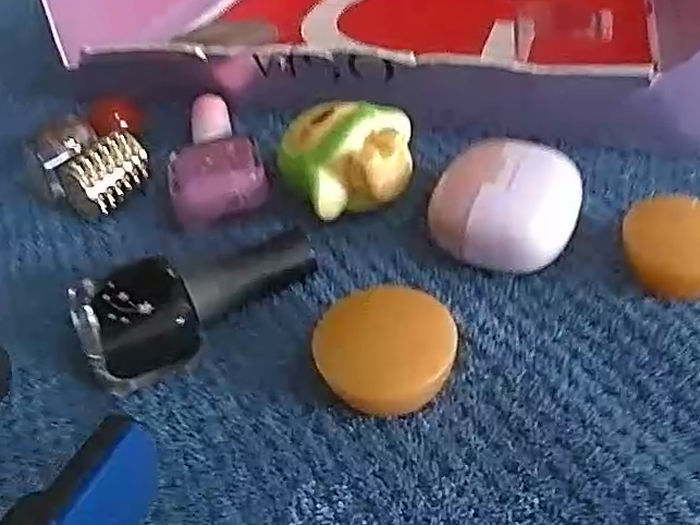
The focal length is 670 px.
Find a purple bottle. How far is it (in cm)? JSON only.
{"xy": [219, 179], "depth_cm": 22.6}
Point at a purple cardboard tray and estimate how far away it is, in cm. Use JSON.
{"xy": [122, 7], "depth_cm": 33.9}
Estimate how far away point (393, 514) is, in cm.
14.8
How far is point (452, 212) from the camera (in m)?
0.20
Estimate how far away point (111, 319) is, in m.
0.17
